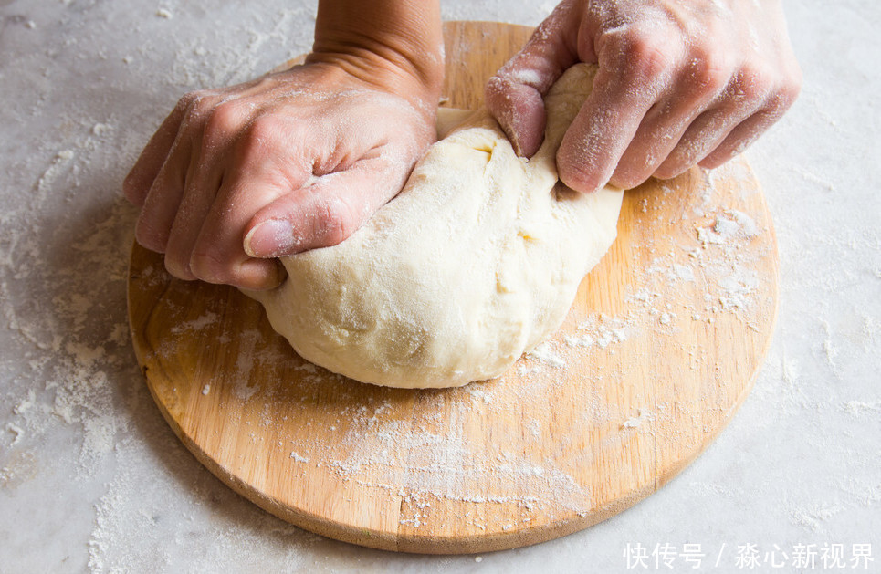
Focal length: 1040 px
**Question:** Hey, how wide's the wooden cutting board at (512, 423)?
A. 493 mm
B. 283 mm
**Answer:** B.

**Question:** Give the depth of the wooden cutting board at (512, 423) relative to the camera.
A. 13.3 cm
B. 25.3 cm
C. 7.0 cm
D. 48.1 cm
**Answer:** D.

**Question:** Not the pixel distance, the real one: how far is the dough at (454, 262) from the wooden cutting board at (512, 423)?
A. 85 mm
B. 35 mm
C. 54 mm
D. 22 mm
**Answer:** A.

